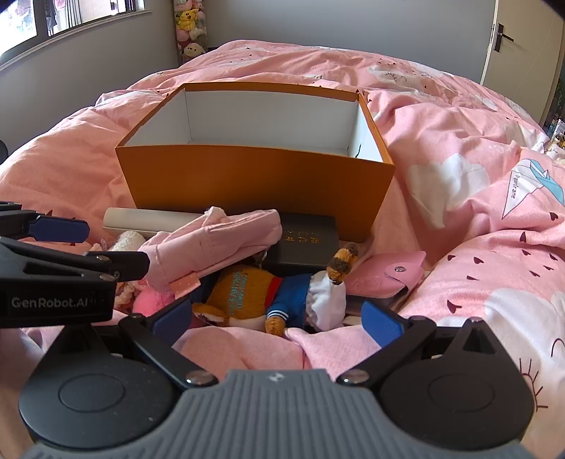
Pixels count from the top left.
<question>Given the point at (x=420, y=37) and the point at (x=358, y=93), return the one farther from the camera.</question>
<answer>The point at (x=420, y=37).</answer>
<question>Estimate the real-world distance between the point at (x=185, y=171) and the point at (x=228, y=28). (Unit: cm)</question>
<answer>227.7 cm.</answer>
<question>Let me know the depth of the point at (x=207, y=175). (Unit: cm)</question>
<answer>26.2 cm.</answer>
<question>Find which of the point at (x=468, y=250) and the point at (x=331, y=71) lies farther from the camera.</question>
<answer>The point at (x=331, y=71).</answer>
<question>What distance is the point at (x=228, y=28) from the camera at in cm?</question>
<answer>170.7 cm.</answer>
